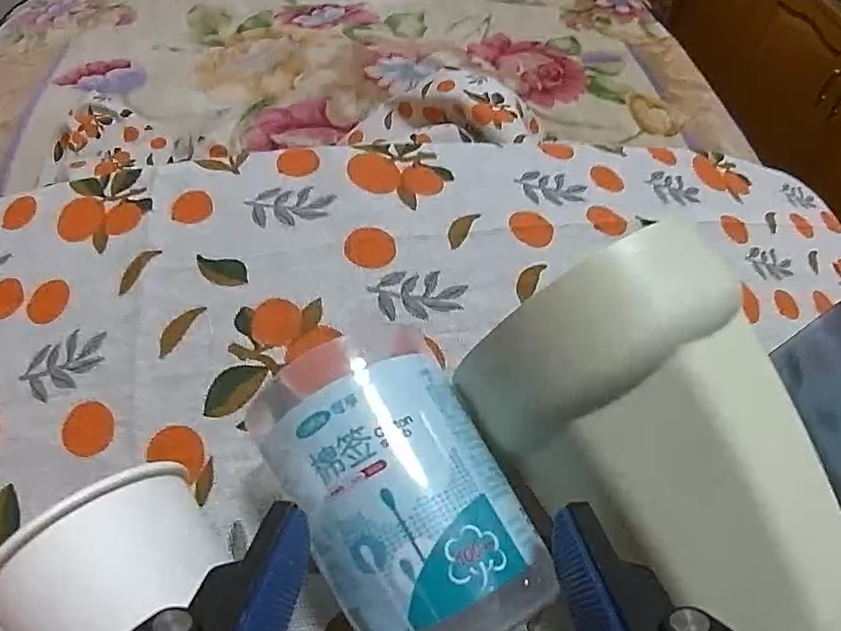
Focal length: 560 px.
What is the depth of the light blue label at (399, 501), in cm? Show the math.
Physical size ≈ 6.0 cm
Edge pixels: (332, 382), (462, 610)
Size in the image = √((462 − 332)² + (610 − 382)²) = 262 px
Depth = focal length × physical size / size in the image = 560 × 6.0 / 262 = 12.8 cm
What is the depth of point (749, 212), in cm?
28.7
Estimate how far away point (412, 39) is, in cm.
77.7
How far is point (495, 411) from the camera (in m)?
0.143
